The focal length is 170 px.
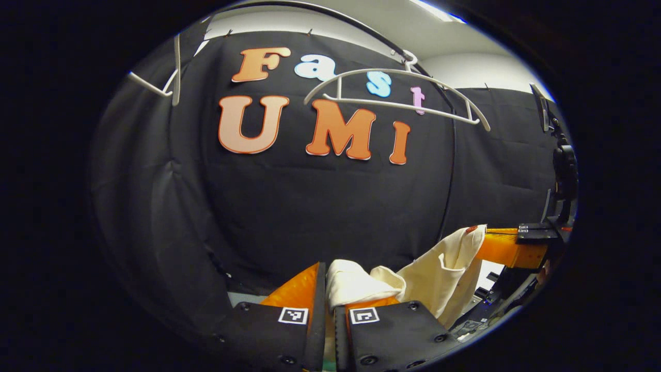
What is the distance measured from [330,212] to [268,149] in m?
0.468

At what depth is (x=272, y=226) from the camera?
0.793 meters

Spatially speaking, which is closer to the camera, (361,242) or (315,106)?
(315,106)

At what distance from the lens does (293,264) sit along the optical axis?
0.869 metres

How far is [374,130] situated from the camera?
795mm

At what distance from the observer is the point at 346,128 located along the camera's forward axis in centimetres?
75.7

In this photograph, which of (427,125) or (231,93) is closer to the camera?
(231,93)

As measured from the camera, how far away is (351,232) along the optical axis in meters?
0.903

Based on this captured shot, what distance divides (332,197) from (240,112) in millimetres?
658

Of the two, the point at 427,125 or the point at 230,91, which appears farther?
the point at 427,125

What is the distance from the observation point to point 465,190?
2.945 ft

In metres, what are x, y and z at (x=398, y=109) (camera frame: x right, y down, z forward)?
(0.395, -0.514, 0.796)

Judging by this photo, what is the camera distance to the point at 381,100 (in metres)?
0.796

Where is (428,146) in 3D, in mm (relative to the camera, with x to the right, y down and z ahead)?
(612, -291, 867)

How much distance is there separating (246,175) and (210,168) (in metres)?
0.210

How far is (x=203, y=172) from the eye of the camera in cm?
65.3

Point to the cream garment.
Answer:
[439, 268]

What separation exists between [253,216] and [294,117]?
58.6 centimetres
